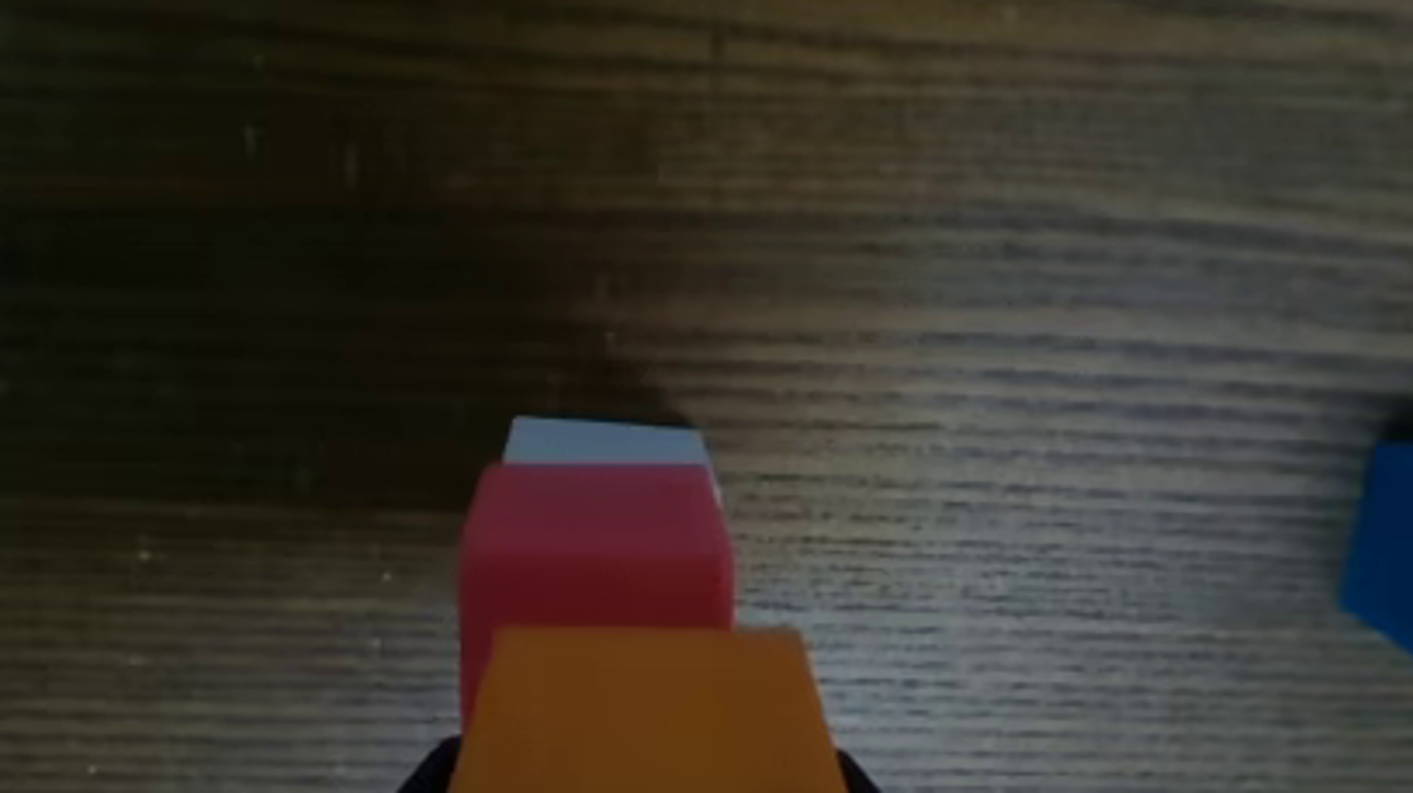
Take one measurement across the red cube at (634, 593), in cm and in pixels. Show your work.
Actual size ≈ 2.5 cm
Edges: (458, 593), (732, 593)
Size in the image = 732 - 458 = 274 px
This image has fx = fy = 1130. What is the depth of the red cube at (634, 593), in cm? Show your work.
Depth = focal length · actual size / size in the image = 1130 · 2.5 / 274 = 10.3 cm
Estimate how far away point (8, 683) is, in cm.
16.0
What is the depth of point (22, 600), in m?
0.16
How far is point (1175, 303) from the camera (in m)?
0.15
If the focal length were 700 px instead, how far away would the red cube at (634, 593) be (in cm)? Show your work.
Depth = focal length · actual size / size in the image = 700 · 2.5 / 274 = 6.4 cm
